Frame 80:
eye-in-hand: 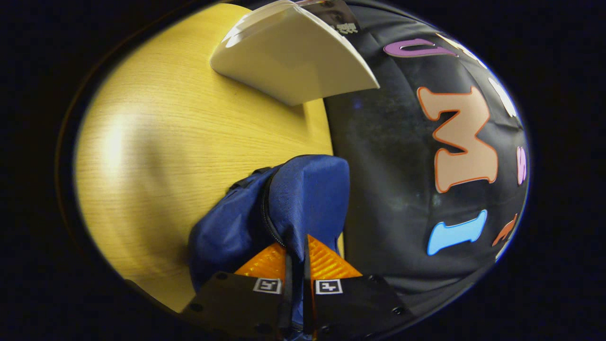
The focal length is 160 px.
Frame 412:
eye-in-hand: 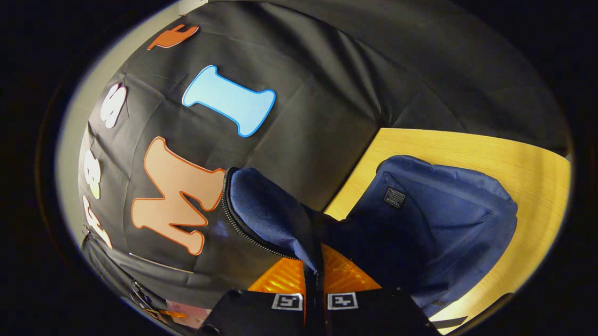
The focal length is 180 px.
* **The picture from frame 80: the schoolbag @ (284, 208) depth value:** 12.1 cm
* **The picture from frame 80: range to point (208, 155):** 13.3 cm
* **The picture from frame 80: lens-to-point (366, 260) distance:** 49.4 cm
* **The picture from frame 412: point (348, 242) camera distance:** 18.8 cm
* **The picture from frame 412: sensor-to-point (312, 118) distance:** 47.0 cm
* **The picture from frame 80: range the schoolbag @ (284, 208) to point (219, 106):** 15.2 cm
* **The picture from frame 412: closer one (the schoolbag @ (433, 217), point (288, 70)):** the schoolbag @ (433, 217)
